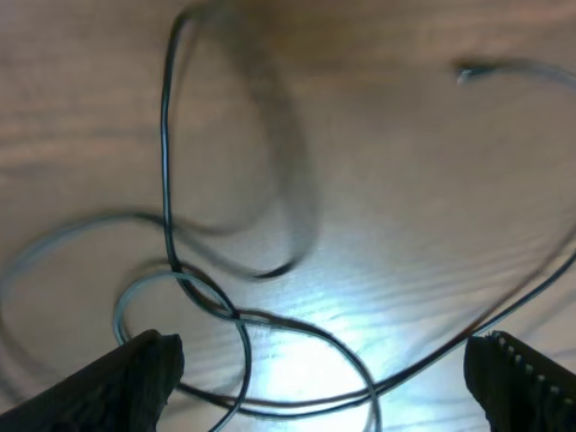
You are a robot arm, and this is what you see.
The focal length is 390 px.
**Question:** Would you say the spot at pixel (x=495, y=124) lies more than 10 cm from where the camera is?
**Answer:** Yes.

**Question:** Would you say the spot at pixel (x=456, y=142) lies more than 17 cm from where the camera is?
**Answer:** Yes.

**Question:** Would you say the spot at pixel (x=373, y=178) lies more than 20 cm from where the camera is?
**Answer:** Yes.

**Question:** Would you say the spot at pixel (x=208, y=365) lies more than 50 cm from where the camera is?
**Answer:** No.

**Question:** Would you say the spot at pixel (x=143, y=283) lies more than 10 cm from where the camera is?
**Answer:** Yes.

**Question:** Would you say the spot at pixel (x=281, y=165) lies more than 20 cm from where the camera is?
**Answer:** Yes.

